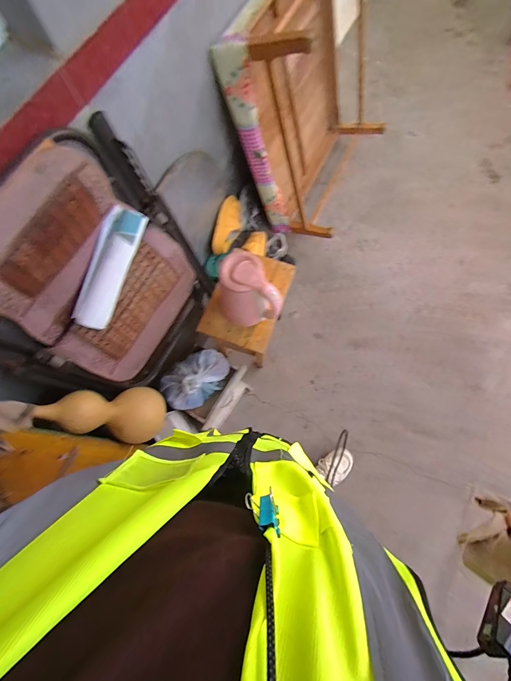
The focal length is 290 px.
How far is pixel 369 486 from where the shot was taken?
1244 mm

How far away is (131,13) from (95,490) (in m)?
0.916

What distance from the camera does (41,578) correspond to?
185 millimetres

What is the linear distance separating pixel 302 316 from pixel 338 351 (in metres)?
0.242

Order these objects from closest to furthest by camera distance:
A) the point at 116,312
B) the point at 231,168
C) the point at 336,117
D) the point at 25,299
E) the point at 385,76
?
the point at 25,299, the point at 116,312, the point at 231,168, the point at 336,117, the point at 385,76

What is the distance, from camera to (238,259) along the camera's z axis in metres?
0.750

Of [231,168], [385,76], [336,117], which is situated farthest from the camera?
[385,76]

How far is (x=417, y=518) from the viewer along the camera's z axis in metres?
1.161

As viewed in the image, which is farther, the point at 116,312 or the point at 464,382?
the point at 464,382

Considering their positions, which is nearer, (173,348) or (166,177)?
(166,177)

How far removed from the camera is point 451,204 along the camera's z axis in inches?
64.37

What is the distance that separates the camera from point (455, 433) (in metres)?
1.235

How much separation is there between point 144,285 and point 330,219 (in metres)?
1.160

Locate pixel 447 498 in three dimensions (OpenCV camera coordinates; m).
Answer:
(0.773, 0.638, 1.165)

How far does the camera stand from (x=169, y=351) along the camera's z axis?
1.125 m

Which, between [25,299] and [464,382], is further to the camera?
[464,382]

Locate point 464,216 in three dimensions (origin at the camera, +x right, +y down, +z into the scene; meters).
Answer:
(1.180, -0.698, 1.631)

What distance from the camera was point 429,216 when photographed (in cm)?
160.1

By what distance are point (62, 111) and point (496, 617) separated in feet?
3.302

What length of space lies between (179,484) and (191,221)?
1.128 meters

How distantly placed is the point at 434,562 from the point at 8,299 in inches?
61.32

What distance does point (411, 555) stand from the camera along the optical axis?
110.1 centimetres

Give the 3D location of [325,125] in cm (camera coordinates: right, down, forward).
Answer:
(38.9, -120.3, 161.4)
